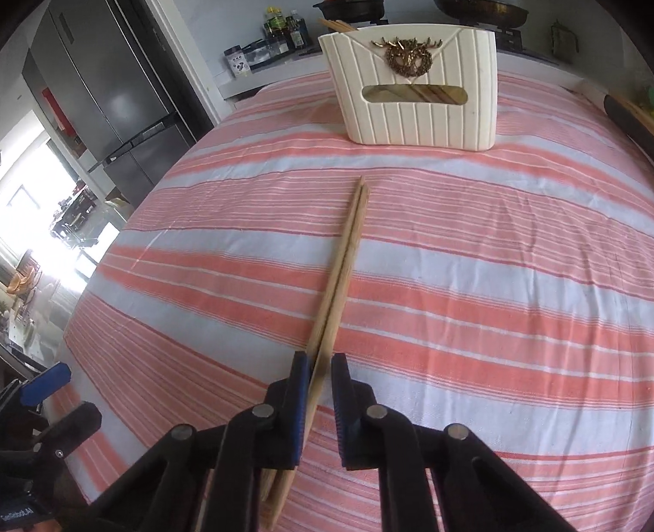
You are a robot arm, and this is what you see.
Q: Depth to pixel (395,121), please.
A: 223 mm or so.
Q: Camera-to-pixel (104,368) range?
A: The camera is 169 mm from pixel (104,368).
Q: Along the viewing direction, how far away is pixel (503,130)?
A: About 226 mm from the camera.
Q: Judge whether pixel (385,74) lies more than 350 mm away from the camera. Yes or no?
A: No
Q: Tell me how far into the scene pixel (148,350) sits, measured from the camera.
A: Its depth is about 169 mm.
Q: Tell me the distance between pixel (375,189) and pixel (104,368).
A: About 296 mm apart.
